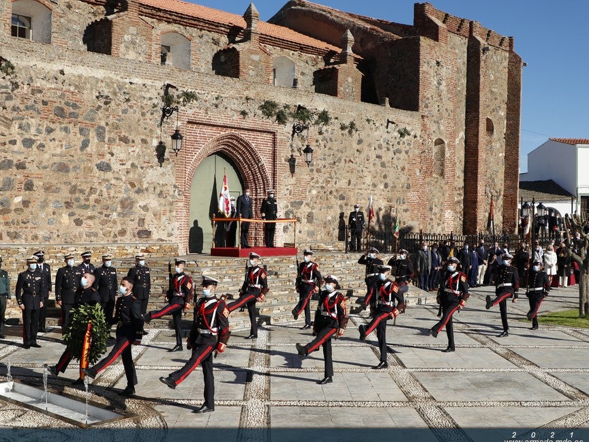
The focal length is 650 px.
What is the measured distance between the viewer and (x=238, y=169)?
21.0 metres

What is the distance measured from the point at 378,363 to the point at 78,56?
11223 millimetres

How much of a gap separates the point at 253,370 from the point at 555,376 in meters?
4.70

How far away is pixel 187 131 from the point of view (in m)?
18.9

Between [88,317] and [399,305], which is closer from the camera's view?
[88,317]

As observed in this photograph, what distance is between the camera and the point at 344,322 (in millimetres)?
9947

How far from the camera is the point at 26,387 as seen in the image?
29.3 feet

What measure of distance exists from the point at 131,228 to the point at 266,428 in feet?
37.1

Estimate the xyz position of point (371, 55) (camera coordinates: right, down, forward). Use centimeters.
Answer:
(328, -707, 2780)

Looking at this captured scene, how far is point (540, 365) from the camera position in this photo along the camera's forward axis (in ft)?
35.8

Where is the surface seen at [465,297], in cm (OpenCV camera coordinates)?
(328, 147, 1246)

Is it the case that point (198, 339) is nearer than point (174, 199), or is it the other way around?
point (198, 339)

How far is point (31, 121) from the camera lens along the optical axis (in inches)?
627

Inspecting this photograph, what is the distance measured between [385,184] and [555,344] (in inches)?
475

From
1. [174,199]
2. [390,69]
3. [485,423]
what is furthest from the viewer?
[390,69]

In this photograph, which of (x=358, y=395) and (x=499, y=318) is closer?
(x=358, y=395)

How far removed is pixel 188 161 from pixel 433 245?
8205 mm

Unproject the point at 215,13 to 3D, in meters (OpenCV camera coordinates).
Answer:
(-3.10, -8.17, 25.50)

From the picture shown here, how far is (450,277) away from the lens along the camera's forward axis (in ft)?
41.1

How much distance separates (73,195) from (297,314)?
294 inches

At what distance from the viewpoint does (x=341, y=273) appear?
18815 millimetres

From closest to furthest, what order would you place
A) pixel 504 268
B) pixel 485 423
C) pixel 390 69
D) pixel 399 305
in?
pixel 485 423 < pixel 399 305 < pixel 504 268 < pixel 390 69

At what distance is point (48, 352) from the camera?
1141 centimetres
